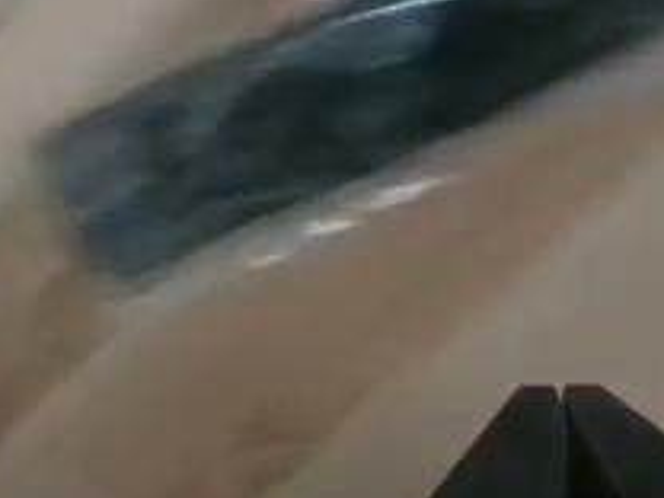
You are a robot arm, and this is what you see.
(1) does the camera sit more than 8 cm from the surface at (521,151)
Return a boolean.
Solution: True
(2) Say the depth of the surface at (288,100).
Solution: It's about 18.1 cm away.
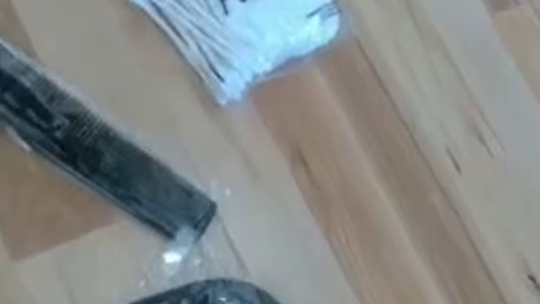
(3) does the camera sit more than 20 cm from the black stick seen at (81,139)
Return a boolean.
Solution: True
(4) Say the depth of the surface at (21,182).
Solution: It's about 27.3 cm away.
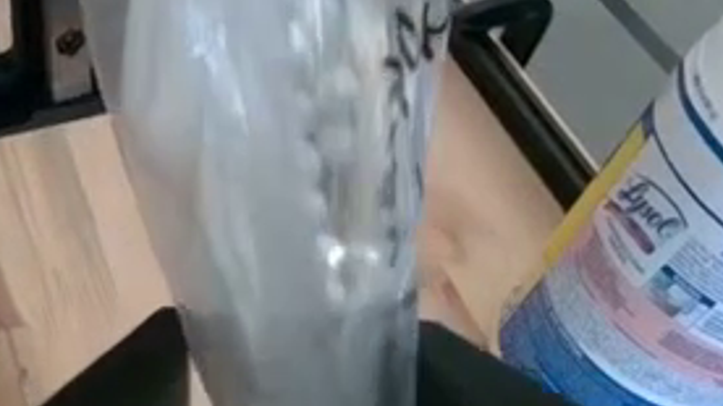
(5) does the camera sit more than 20 cm from the packet seen at (284,116)
Return a boolean.
Solution: False
(6) Say the depth of the surface at (619,208).
Solution: It's about 34.7 cm away.
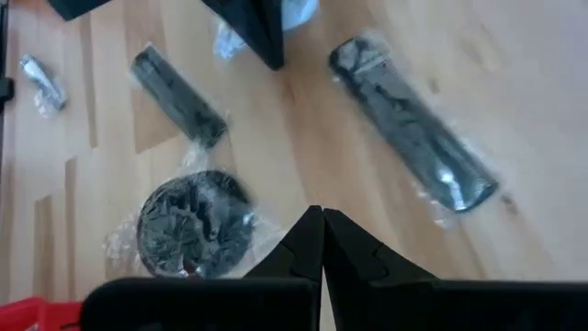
(7) does the camera sit more than 8.9 cm from the disc seen at (194,223)
Return a boolean.
Solution: True
(8) Say the depth of the slim black stick seen at (176,96).
Solution: It's about 24.4 cm away.
